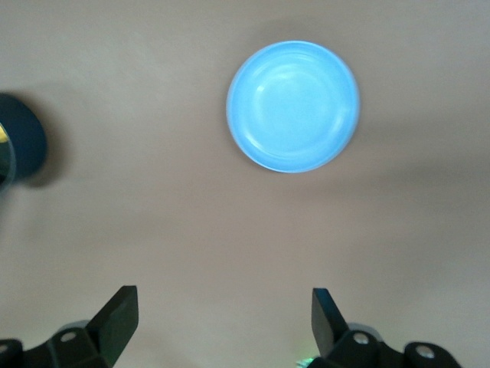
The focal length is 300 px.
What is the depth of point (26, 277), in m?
0.632
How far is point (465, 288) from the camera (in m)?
0.552
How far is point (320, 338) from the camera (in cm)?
13.0
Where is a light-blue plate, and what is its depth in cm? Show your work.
Pixel: (293, 101)
Endpoints: (227, 106), (359, 106)
Size in pixels = 359 - 227 = 132 px
Physical size ≈ 20.6 cm
Depth = focal length × physical size / size in pixels = 300 × 20.6 / 132 = 46.8 cm
